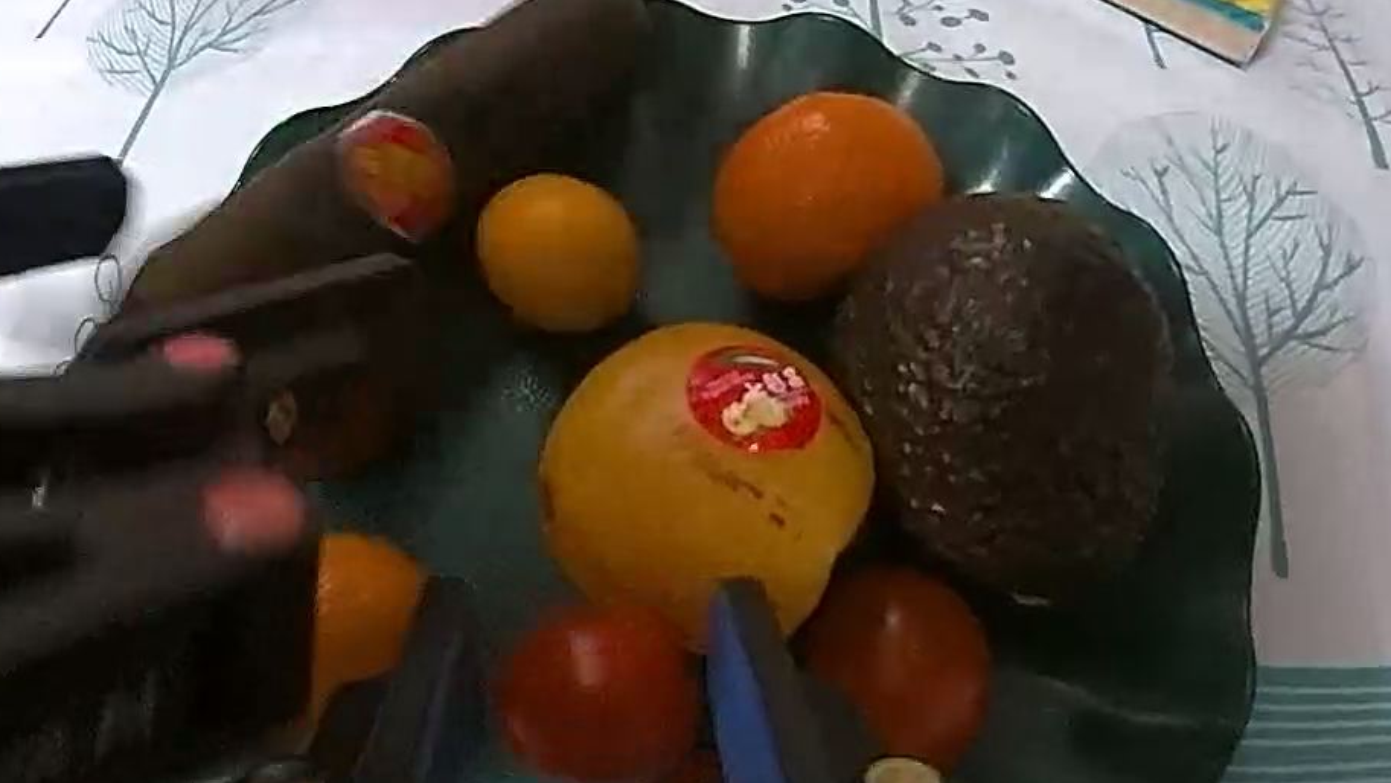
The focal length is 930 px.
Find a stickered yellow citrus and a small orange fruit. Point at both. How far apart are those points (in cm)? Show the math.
Stickered yellow citrus: at (701, 480), depth ≈ 12.5 cm
Small orange fruit: at (558, 253), depth ≈ 17.9 cm
Gap in the image plane ≈ 4.3 cm
Depth gap = 17.9 - 12.5 = 5.4 cm
Straight-line distance = sqrt(gap in the image plane^2 + depth gap^2) = sqrt(4.3^2 + 5.4^2) = 6.9 cm
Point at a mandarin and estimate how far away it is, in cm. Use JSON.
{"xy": [821, 191], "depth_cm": 16.5}
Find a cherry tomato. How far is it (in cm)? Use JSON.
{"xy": [594, 693], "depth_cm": 11.4}
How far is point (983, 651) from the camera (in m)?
0.14
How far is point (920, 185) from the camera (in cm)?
16.3
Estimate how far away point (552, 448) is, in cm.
14.3
